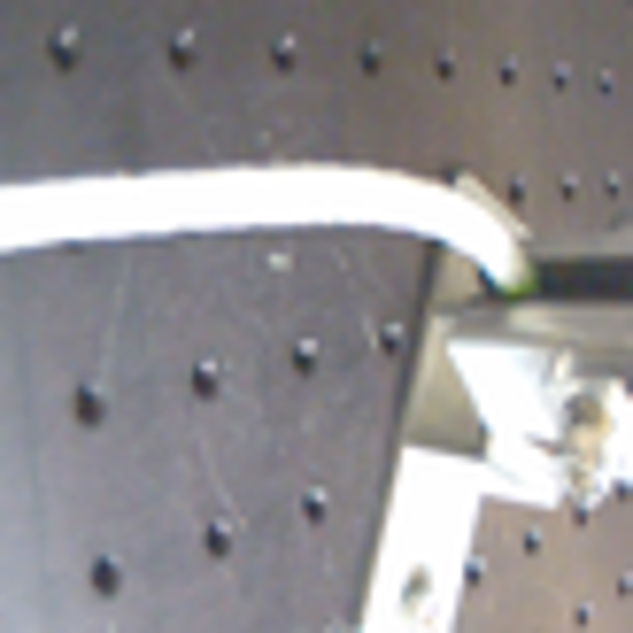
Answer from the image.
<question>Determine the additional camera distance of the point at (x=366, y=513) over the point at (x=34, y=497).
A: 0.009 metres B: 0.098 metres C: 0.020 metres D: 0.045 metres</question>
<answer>D: 0.045 metres</answer>
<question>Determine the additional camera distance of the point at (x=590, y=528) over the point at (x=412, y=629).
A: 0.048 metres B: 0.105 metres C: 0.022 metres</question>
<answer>A: 0.048 metres</answer>
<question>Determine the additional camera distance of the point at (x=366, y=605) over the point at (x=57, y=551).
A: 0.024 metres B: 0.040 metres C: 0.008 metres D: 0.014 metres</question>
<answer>B: 0.040 metres</answer>
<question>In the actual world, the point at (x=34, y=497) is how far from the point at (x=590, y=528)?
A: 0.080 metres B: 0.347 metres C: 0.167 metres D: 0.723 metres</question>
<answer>C: 0.167 metres</answer>
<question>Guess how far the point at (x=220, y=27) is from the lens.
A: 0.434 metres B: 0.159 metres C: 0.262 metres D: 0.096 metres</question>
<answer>B: 0.159 metres</answer>
